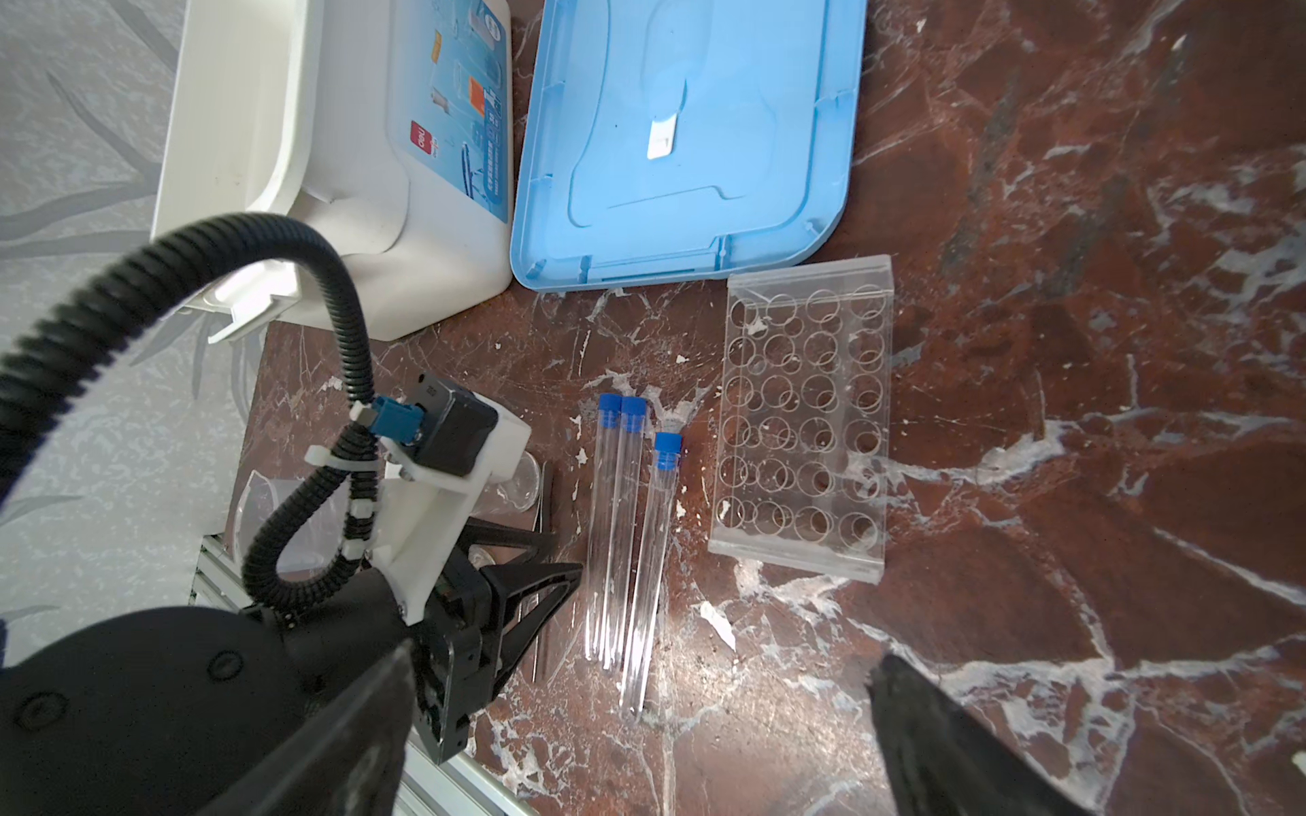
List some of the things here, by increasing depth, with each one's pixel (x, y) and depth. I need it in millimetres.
1. clear plastic well plate: [804, 436]; 241 mm
2. blue plastic lid: [667, 446]; 277 mm
3. white plastic container: [382, 127]; 277 mm
4. test tube with blue cap: [660, 493]; 285 mm
5. test tube with blue cap: [632, 417]; 302 mm
6. blue plastic lid: [679, 141]; 305 mm

